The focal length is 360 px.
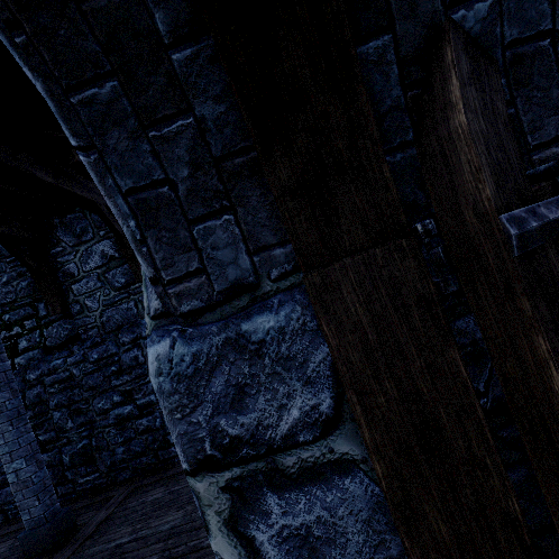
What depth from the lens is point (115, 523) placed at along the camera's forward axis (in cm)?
552

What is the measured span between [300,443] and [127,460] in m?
7.69

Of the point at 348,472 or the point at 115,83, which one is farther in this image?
the point at 348,472

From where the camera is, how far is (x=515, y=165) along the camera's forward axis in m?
1.11

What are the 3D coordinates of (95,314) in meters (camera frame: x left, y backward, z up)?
(4.11, -8.18, -0.82)

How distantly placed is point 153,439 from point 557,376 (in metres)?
7.86

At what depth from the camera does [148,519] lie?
5224 mm

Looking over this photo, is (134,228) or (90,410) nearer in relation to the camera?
(134,228)

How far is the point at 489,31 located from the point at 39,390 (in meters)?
9.54

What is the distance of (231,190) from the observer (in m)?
1.28

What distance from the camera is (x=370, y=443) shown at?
1213 millimetres

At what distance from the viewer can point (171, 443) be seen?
732cm

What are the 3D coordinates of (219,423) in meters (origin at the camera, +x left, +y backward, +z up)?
(0.22, -1.29, -0.53)

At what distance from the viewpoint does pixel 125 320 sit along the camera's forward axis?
8099 mm

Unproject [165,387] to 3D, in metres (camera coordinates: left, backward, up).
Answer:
(0.43, -1.34, -0.41)

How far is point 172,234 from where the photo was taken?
1.31 metres

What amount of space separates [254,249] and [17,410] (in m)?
6.52

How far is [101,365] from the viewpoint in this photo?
775cm

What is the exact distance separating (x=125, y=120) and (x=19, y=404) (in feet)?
21.4

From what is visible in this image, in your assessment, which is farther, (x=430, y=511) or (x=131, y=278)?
(x=131, y=278)

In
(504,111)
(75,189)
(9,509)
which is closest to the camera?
(504,111)

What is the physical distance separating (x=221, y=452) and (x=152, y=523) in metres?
4.98

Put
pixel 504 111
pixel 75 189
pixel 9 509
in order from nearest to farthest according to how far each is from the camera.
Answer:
pixel 504 111
pixel 75 189
pixel 9 509
